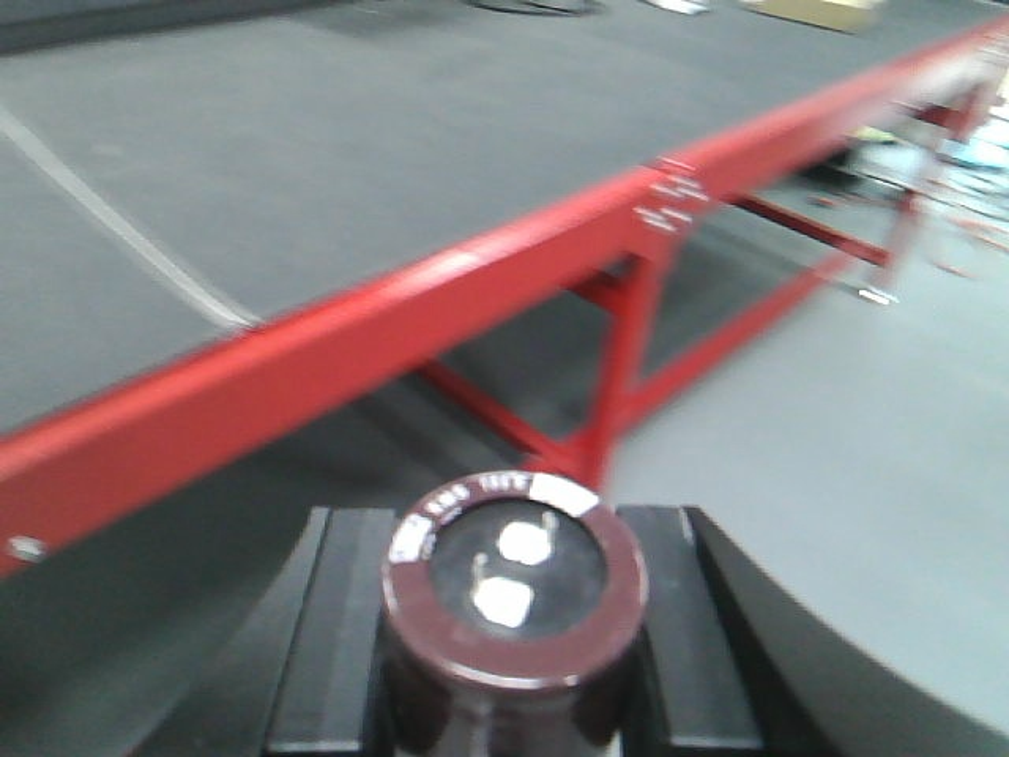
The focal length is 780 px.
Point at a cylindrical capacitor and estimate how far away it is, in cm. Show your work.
Pixel: (516, 584)
Opposite edges: (387, 614), (642, 614)
Span in the image = 642 - 387 = 255 px
Physical span ≈ 2.9 cm
Depth = focal length × physical span / span in the image = 780 × 2.9 / 255 = 8.9 cm
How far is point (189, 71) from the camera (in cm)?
115.6
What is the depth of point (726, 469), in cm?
154.7
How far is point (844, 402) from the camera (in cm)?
174.0
